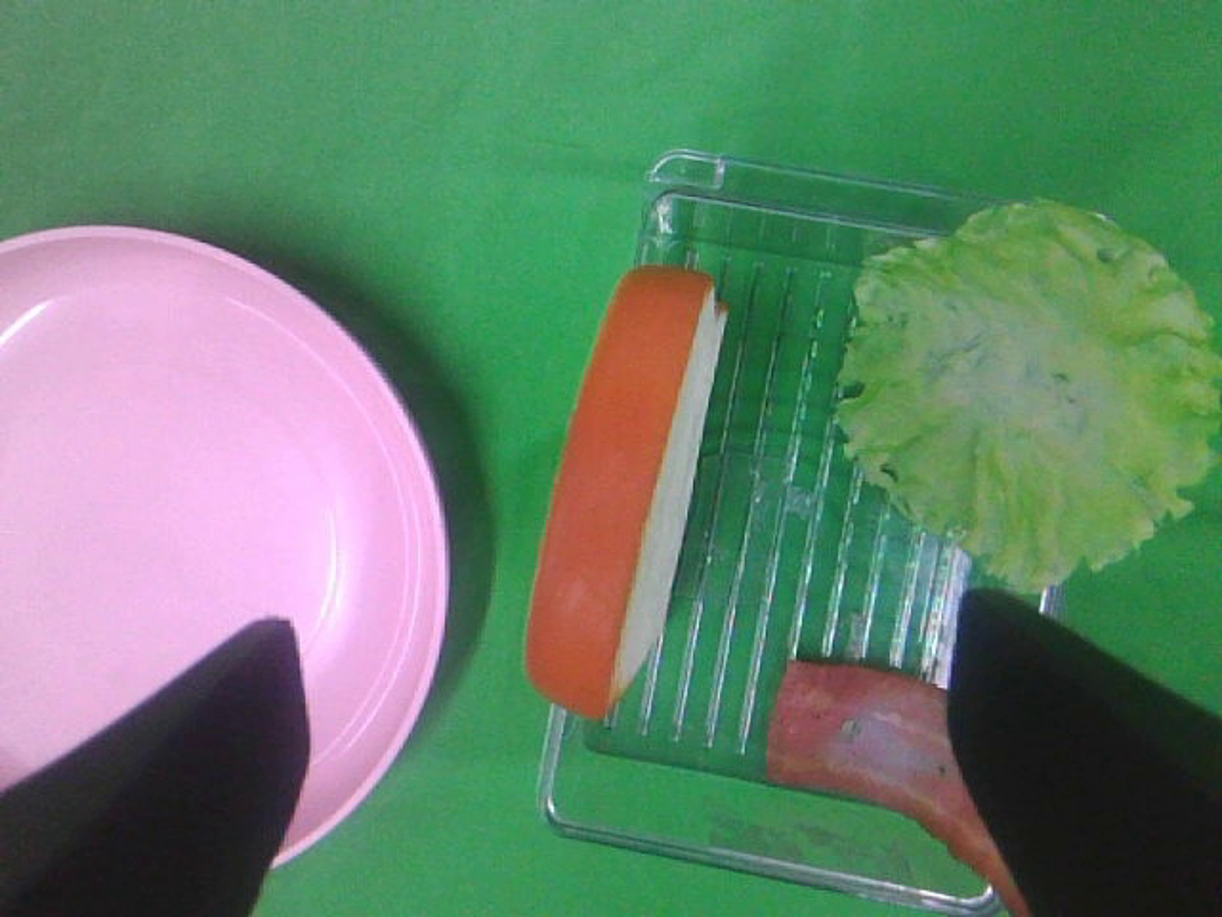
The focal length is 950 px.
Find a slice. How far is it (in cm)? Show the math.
Pixel: (608, 558)
Opposite edges: (575, 711), (671, 269)
Size in pixels = sqrt((671 - 575)**2 + (711 - 269)**2) = 452 px
True size ~ 9.7 cm
Depth = focal length * true size / size in pixels = 950 * 9.7 / 452 = 20.4 cm
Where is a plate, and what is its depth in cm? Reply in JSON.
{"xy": [214, 467], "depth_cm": 31.9}
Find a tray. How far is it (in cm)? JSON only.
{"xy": [799, 564], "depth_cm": 31.7}
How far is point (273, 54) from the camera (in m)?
0.320
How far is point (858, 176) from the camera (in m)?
0.311
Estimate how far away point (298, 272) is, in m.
0.321
